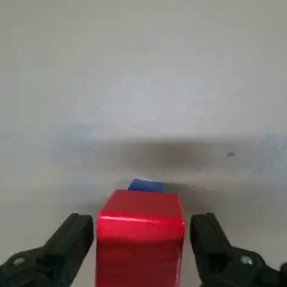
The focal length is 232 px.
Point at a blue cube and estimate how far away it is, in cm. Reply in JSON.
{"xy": [147, 186], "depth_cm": 22.0}
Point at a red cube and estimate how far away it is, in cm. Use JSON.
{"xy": [138, 240], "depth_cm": 12.3}
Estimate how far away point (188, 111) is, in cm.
22.5
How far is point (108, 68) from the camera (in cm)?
22.4
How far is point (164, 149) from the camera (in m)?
0.228
